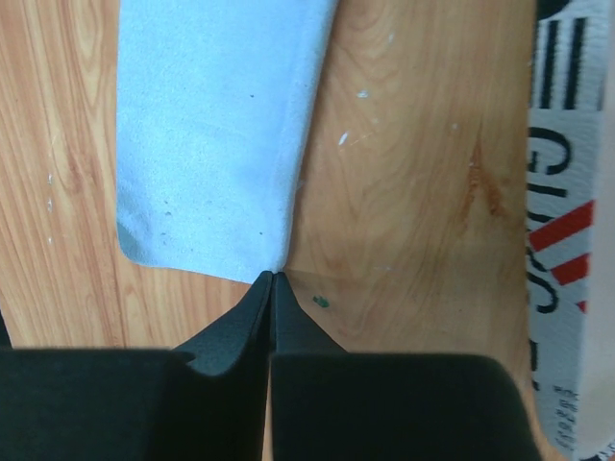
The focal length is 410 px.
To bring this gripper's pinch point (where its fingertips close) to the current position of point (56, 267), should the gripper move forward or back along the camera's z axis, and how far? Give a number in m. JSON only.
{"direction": "forward", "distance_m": 0.024}

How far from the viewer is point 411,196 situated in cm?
13.1

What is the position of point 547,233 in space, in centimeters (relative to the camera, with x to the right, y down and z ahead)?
(4.6, 0.1, 8.1)

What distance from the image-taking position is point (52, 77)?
0.141 metres

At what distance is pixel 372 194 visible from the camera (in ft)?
0.437

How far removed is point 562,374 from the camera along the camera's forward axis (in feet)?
0.290

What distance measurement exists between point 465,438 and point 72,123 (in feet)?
0.525

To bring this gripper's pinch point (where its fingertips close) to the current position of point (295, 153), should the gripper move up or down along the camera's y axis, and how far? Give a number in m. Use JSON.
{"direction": "up", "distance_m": 0.043}

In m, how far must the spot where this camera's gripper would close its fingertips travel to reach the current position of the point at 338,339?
0.034

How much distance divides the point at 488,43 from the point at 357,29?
0.115ft

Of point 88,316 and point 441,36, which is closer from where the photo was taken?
point 441,36

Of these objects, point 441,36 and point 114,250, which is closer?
point 441,36

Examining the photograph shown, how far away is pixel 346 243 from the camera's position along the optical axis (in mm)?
141

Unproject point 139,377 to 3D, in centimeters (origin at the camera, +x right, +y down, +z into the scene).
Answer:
(-1.3, 1.2, 3.2)

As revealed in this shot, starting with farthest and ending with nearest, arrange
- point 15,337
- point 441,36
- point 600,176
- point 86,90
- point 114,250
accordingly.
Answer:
point 15,337 > point 114,250 > point 86,90 > point 441,36 > point 600,176

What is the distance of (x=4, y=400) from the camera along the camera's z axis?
3.0cm

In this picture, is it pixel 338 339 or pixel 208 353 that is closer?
pixel 208 353

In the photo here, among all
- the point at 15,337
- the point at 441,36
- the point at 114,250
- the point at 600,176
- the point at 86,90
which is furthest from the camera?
the point at 15,337

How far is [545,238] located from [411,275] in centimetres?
6.1

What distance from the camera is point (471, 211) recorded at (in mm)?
129

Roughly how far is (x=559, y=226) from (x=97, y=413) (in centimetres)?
8.1

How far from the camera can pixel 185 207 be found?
0.147m

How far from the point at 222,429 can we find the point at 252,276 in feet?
0.320

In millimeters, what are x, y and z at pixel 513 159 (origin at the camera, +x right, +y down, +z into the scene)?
(59, -20, 121)

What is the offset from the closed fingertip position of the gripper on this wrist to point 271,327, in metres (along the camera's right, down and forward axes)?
(0.004, 0.005, -0.047)

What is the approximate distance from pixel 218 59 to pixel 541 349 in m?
0.116

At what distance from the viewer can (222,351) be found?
7.8 cm
